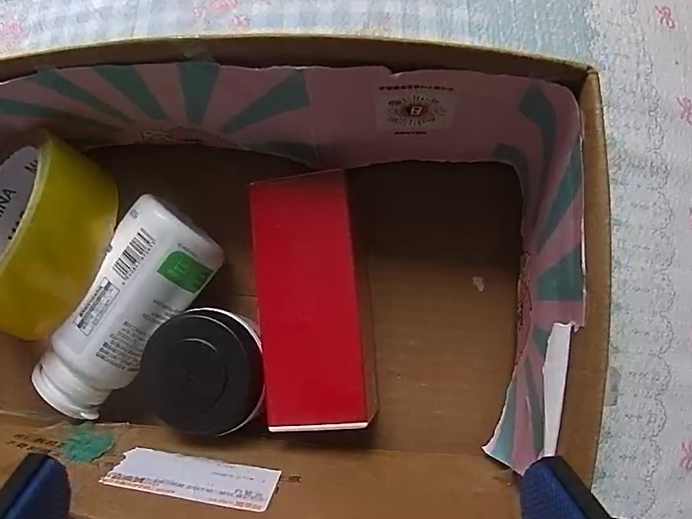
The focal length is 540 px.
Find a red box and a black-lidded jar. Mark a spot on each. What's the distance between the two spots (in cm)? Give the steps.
Red box: pixel (307, 296), depth: about 21.3 cm
Black-lidded jar: pixel (203, 371), depth: about 21.3 cm
Offset in the image plane: about 5.1 cm
Depth offset = 21.3 - 21.3 = 0.0 cm
Total distance = sqrt(offset in the image plane^2 + depth offset^2) = sqrt(5.1^2 + 0.0^2) = 5.1 cm
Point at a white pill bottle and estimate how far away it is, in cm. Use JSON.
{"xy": [123, 314], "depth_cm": 22.3}
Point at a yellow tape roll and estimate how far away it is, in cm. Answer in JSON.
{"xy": [36, 245], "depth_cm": 20.3}
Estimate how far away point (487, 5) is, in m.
0.241
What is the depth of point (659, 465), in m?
0.219
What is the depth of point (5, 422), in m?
0.242
